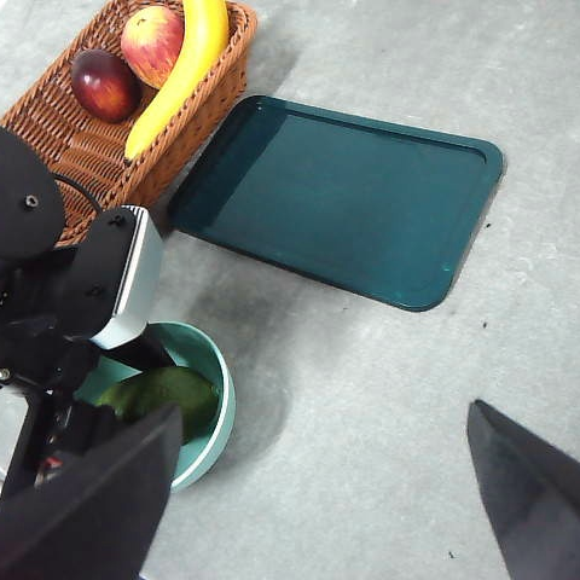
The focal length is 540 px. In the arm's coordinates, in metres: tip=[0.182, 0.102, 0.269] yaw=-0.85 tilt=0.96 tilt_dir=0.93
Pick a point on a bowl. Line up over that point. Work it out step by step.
Bowl: at (221, 418)
Where the gripper would land: (436, 551)
Gap right in the image ≈ -0.117 m
Gap up in the image ≈ 0.070 m
Image right, in the arm's axes = (cos(yaw), sin(yaw)) = (cos(-0.85), sin(-0.85)) = (0.660, -0.751)
Image up, in the arm's axes = (-sin(yaw), cos(yaw)) = (0.751, 0.660)
Move = gap right * image right + gap up * image up = -0.117 * (0.660, -0.751) + 0.070 * (0.751, 0.660) = (-0.025, 0.134) m
New position = tip + move = (0.182, 0.102) + (-0.025, 0.134) = (0.157, 0.236) m
Distance to move = sqrt((-0.025)^2 + 0.134^2) = 0.136 m
Lined up before moving (within 0.02 m)? 0.136 >= 0.02, so no
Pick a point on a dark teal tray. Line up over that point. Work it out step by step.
Dark teal tray: at (338, 201)
Where the gripper would land: (436, 551)
Gap right in the image ≈ -0.051 m
Gap up in the image ≈ 0.269 m
Image right, in the arm's axes = (cos(yaw), sin(yaw)) = (cos(-0.85), sin(-0.85)) = (0.660, -0.751)
Image up, in the arm's axes = (-sin(yaw), cos(yaw)) = (0.751, 0.660)
Move = gap right * image right + gap up * image up = -0.051 * (0.660, -0.751) + 0.269 * (0.751, 0.660) = (0.168, 0.216) m
New position = tip + move = (0.182, 0.102) + (0.168, 0.216) = (0.350, 0.318) m
Distance to move = sqrt(0.168^2 + 0.216^2) = 0.274 m
Lined up before moving (within 0.02 m)? 0.274 >= 0.02, so no
